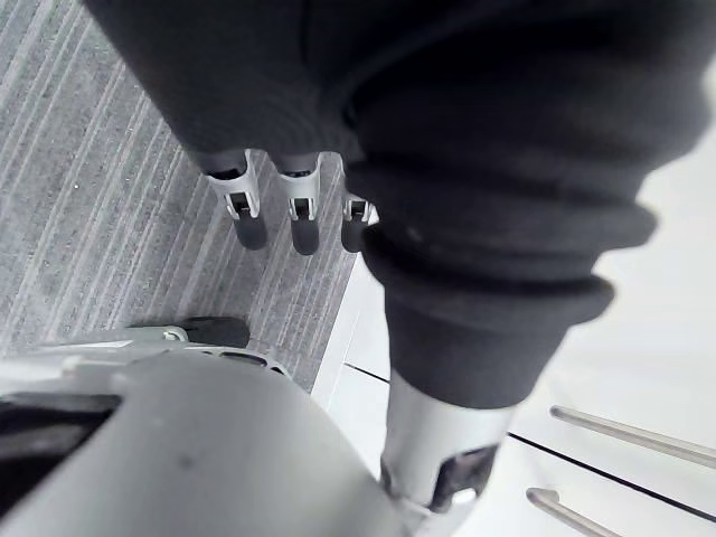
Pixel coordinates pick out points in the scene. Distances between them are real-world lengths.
* **distance between the point at (178, 237) and the point at (373, 354):** 13.6 inches
* **depth reading for the point at (178, 237):** 20.1 inches
* **the point at (96, 186) camera distance:** 18.5 inches
* **the point at (45, 197) observed depth:** 17.8 inches
* **measured depth of the point at (181, 122):** 3.8 inches
